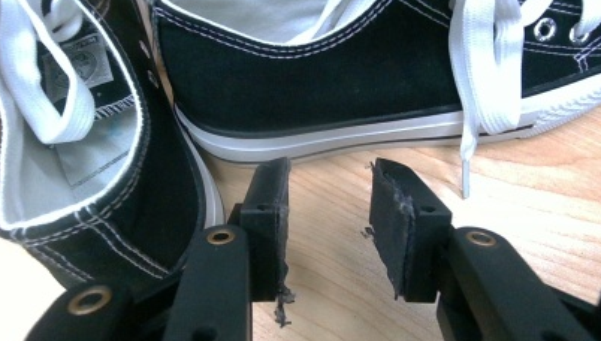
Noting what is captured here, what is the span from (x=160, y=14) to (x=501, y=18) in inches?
4.85

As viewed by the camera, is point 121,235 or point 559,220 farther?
point 559,220

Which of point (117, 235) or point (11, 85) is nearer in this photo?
point (117, 235)

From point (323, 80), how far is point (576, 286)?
0.457 ft

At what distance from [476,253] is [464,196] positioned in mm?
100

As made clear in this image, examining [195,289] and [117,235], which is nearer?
[195,289]

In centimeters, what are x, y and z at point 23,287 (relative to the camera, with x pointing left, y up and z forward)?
(12.6, -5.3, 14.5)

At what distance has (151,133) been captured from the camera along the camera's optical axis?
109mm

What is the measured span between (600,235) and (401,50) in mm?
125

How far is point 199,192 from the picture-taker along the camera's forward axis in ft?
0.417

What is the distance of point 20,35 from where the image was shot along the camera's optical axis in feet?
0.387

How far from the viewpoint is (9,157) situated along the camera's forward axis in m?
0.105

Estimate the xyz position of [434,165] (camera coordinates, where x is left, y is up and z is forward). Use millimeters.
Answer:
(-68, 3, 164)

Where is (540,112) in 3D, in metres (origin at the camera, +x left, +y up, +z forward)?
(-0.110, 0.026, 0.148)

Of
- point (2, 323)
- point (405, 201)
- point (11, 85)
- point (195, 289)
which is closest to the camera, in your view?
point (195, 289)

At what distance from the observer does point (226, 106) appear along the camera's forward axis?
0.423 ft

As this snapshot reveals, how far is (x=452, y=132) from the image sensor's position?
0.507 feet

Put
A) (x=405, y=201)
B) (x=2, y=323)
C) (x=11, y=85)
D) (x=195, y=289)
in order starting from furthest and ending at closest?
(x=2, y=323)
(x=11, y=85)
(x=405, y=201)
(x=195, y=289)

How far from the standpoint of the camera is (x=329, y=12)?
12.3cm

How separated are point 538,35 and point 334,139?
0.098 metres

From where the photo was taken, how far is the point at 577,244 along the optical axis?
147 mm

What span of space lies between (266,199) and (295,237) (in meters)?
0.076

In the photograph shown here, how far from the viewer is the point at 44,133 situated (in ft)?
0.409
